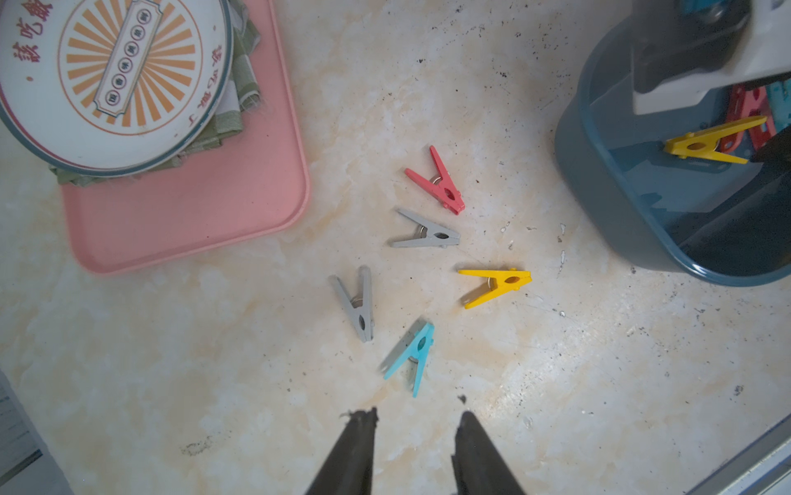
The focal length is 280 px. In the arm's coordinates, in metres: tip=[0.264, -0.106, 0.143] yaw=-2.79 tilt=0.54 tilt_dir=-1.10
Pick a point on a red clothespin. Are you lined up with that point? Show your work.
Red clothespin: at (441, 189)
Spot straight below the gripper: (414, 340)
Gap right in the image ≈ 0.021 m
Gap up in the image ≈ 0.110 m
Image right, in the arm's axes = (cos(yaw), sin(yaw)) = (cos(-2.79), sin(-2.79)) = (-0.939, -0.344)
Image up, in the arm's axes = (-sin(yaw), cos(yaw)) = (0.344, -0.939)
Move = gap right × image right + gap up × image up = 0.021 × (-0.939, -0.344) + 0.110 × (0.344, -0.939) = (0.018, -0.111) m
Target = tip + move = (0.264, -0.106) + (0.018, -0.111) = (0.282, -0.217) m
Distance to move = √(0.018² + (-0.111)²) = 0.112 m
Lined up (within 0.02 m)? 0.112 ≥ 0.02, so no
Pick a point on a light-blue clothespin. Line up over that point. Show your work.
Light-blue clothespin: at (415, 351)
Spot straight below the gripper: (414, 340)
Gap right in the image ≈ 0.001 m
Gap up in the image ≈ -0.008 m
Image right, in the arm's axes = (cos(yaw), sin(yaw)) = (cos(-2.79), sin(-2.79)) = (-0.939, -0.344)
Image up, in the arm's axes = (-sin(yaw), cos(yaw)) = (0.344, -0.939)
Move = gap right × image right + gap up × image up = 0.001 × (-0.939, -0.344) + (-0.008) × (0.344, -0.939) = (-0.004, 0.007) m
Target = tip + move = (0.264, -0.106) + (-0.004, 0.007) = (0.260, -0.099) m
Distance to move = √((-0.004)² + 0.007²) = 0.008 m
Lined up before moving (within 0.02 m)? 0.008 < 0.02, so yes
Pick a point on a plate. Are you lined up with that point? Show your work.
Plate: at (113, 71)
Spot straight below the gripper: (414, 340)
Gap right in the image ≈ -0.252 m
Gap up in the image ≈ 0.208 m
Image right, in the arm's axes = (cos(yaw), sin(yaw)) = (cos(-2.79), sin(-2.79)) = (-0.939, -0.344)
Image up, in the arm's axes = (-sin(yaw), cos(yaw)) = (0.344, -0.939)
Move = gap right × image right + gap up × image up = -0.252 × (-0.939, -0.344) + 0.208 × (0.344, -0.939) = (0.308, -0.109) m
Target = tip + move = (0.264, -0.106) + (0.308, -0.109) = (0.572, -0.215) m
Distance to move = √(0.308² + (-0.109)²) = 0.327 m
Lined up (within 0.02 m)? 0.327 ≥ 0.02, so no
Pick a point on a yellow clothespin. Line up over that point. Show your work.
Yellow clothespin: at (696, 145)
Spot straight below the gripper: (414, 340)
Gap right in the image ≈ 0.205 m
Gap up in the image ≈ 0.136 m
Image right, in the arm's axes = (cos(yaw), sin(yaw)) = (cos(-2.79), sin(-2.79)) = (-0.939, -0.344)
Image up, in the arm's axes = (-sin(yaw), cos(yaw)) = (0.344, -0.939)
Move = gap right × image right + gap up × image up = 0.205 × (-0.939, -0.344) + 0.136 × (0.344, -0.939) = (-0.146, -0.198) m
Target = tip + move = (0.264, -0.106) + (-0.146, -0.198) = (0.118, -0.304) m
Distance to move = √((-0.146)² + (-0.198)²) = 0.246 m
Lined up before moving (within 0.02 m)? 0.246 ≥ 0.02, so no
